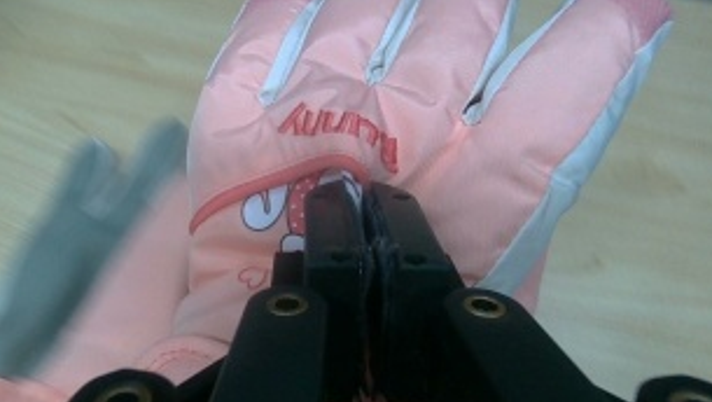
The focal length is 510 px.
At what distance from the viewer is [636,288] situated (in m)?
0.261

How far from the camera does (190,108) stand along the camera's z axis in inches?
11.54

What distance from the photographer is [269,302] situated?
0.236 feet

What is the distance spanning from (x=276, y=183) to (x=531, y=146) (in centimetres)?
6.3

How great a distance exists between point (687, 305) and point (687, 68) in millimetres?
176

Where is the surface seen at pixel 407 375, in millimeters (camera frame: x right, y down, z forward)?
(8, 28, 81)

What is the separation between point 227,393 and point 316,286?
27 mm

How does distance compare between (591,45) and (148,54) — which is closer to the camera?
(591,45)

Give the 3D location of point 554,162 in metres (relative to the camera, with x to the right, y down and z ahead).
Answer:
(0.044, -0.009, 0.118)

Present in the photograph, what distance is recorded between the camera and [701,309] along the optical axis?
25.8 centimetres

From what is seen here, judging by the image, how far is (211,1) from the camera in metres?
0.349

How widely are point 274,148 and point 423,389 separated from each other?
3.19 inches

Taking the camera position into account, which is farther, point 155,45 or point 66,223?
point 155,45

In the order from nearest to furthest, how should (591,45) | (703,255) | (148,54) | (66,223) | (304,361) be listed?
(304,361) < (591,45) < (66,223) < (703,255) < (148,54)

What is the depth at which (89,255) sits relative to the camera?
0.722 feet

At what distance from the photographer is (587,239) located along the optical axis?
273 mm

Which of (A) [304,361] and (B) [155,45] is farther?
(B) [155,45]

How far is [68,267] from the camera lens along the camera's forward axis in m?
0.216

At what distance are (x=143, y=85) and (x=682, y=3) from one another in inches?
15.18

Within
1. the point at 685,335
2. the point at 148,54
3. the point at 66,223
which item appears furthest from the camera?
the point at 148,54

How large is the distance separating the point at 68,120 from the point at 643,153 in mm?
333

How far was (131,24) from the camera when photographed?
1.076 feet

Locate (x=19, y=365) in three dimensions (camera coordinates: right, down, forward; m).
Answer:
(-0.139, 0.068, 0.196)
